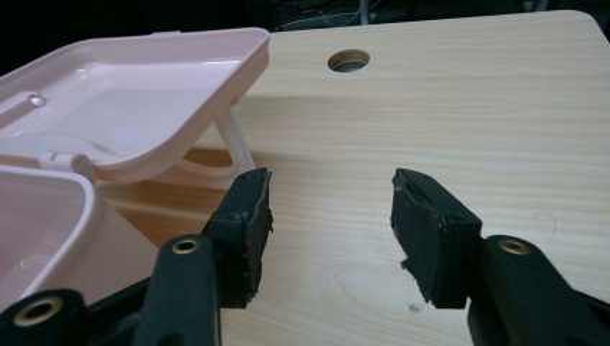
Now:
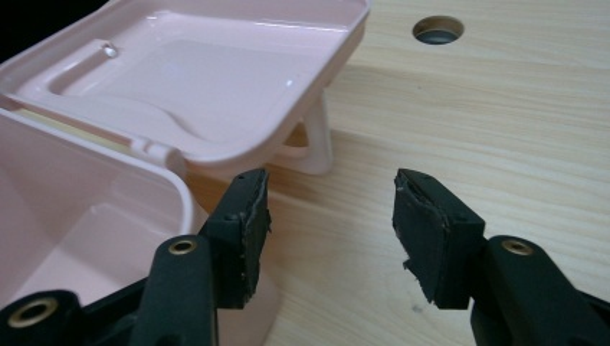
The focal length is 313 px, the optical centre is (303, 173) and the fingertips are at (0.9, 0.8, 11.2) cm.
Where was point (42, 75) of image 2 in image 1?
out of view
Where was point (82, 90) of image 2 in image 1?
[6, 137]
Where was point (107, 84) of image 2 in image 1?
[33, 129]
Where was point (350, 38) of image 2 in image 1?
[251, 60]
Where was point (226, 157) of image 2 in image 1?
[134, 157]
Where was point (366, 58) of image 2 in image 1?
[288, 89]
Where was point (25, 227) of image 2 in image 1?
out of view
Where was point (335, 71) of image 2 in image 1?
[242, 89]
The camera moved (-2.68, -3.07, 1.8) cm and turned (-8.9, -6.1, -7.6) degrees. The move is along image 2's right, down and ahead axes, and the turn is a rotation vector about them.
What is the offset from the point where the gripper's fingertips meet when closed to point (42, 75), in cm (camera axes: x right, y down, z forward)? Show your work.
Same point in image 1: out of view, so can't triangulate
Estimated depth ~ 22.3 cm
Right of the camera ~ -18.8 cm
Down from the camera ~ -7.0 cm
From the fingertips = (right, down, depth) - fingertips = (-18.8, -7.0, 22.3) - (0.9, 0.8, 11.2) = (-19.7, -7.8, 11.1) cm
Between the fingers? no
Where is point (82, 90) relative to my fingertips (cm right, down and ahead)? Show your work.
Same point in image 1: (6, 137)
Lens distortion: small
With the camera's turn undone = (6, 137) rotated by (8.9, 6.1, 7.6) degrees = (64, 57)
Shift in y = 57 - 90 = -33 px
Pixels from centre = 57 - 173 = -116 px
Depth = (focal length * move down - pixels from centre * move ahead) / shift = (313 * (-3.07) - (-116) * 1.8) / (-33) = (-960.91 - (-208.8)) / (-33) = -752.11 / (-33) = 22.8 cm
Right of the camera ~ -16.3 cm
Down from the camera ~ -6.1 cm
From the fingertips = (right, down, depth) - fingertips = (-16.3, -6.1, 22.8) - (0.9, 0.8, 11.2) = (-17.2, -6.9, 11.6) cm
Between the fingers? no
